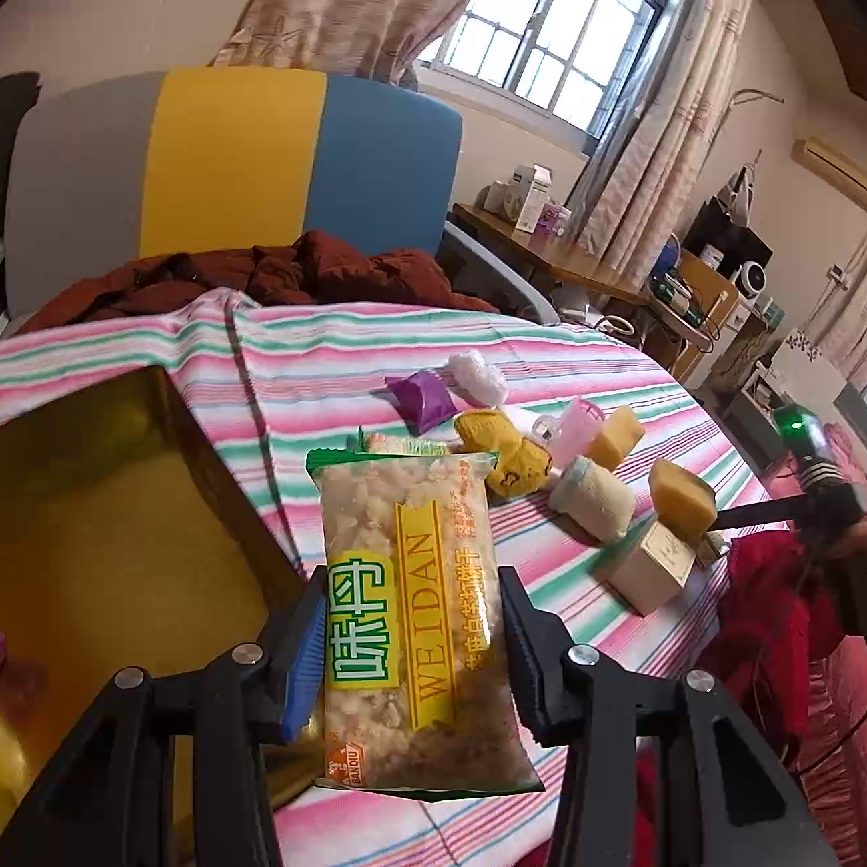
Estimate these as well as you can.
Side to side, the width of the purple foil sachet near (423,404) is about 0.05m.
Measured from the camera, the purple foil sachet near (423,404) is 0.35m away.
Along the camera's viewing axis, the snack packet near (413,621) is 0.10m out.
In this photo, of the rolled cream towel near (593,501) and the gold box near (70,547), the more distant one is the rolled cream towel.
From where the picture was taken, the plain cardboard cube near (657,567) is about 0.27m away.
